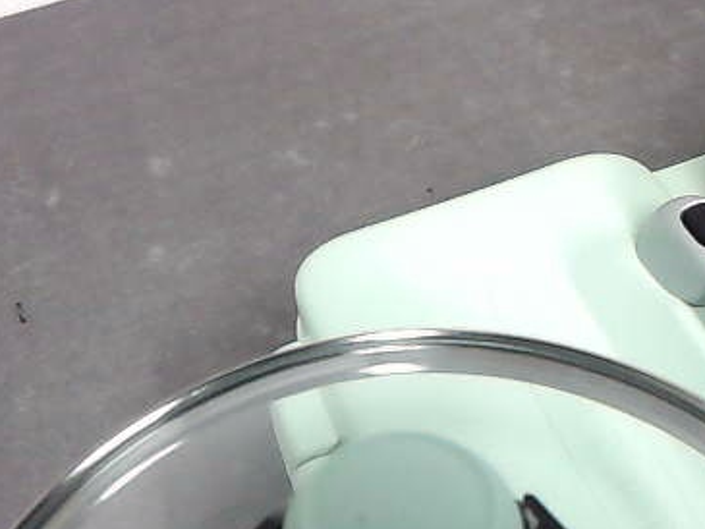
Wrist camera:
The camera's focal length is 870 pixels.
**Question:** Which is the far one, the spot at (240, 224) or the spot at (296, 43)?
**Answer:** spot at (296, 43)

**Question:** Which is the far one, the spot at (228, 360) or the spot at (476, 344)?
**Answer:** spot at (228, 360)

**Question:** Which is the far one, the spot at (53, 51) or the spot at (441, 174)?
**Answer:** spot at (53, 51)

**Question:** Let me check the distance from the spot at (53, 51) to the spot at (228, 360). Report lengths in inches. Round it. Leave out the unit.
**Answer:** 12

